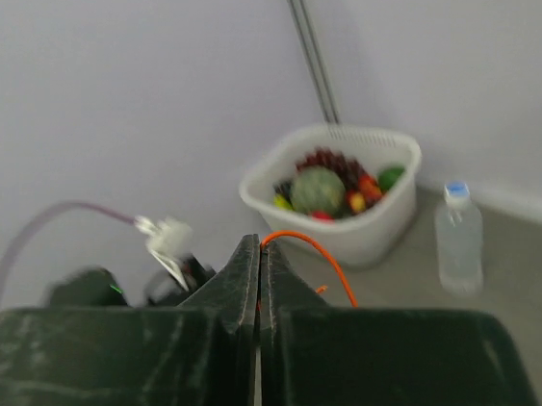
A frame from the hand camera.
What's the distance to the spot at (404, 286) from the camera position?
Roughly 675 mm
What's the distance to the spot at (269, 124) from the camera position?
Roughly 876 mm
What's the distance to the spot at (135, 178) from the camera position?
Roughly 726 mm
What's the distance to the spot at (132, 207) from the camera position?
Roughly 740 mm
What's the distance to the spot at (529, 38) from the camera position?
Roughly 541 mm
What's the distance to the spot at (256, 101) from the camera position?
Roughly 837 mm
